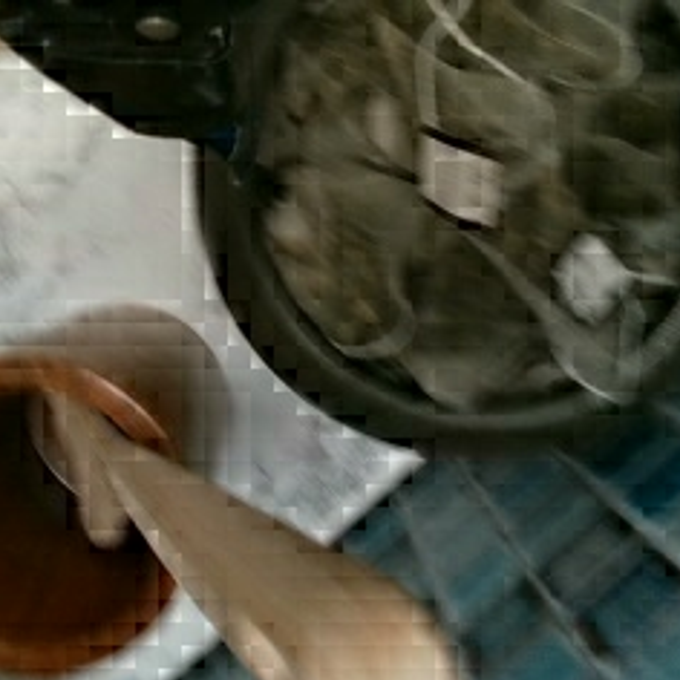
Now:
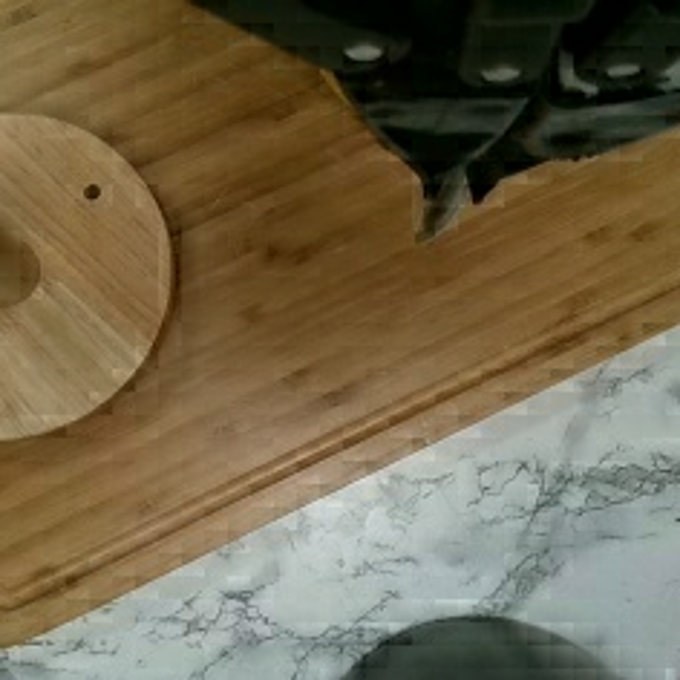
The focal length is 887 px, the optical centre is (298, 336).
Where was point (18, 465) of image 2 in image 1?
out of view
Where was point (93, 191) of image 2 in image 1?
out of view
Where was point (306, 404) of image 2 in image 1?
out of view
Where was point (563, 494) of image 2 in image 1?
out of view
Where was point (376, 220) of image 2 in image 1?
out of view
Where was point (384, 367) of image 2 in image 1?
out of view
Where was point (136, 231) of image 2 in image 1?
out of view
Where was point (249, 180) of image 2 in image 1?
out of view
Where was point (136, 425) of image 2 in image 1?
out of view
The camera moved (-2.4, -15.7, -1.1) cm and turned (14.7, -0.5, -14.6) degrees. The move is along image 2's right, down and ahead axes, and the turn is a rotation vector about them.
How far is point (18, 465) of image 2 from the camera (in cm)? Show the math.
In image 1: out of view, so can't triangulate
Depth ~ 39.4 cm
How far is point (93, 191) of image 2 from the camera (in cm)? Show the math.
In image 1: out of view, so can't triangulate
Depth ~ 38.6 cm
